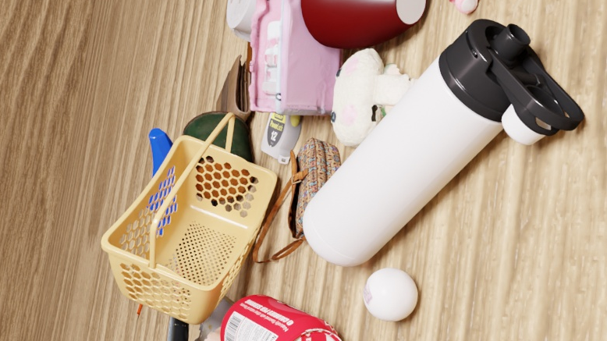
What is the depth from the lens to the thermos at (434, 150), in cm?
51.0
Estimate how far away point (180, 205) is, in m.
0.686
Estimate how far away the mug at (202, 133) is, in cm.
89.9
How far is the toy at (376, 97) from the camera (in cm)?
62.4
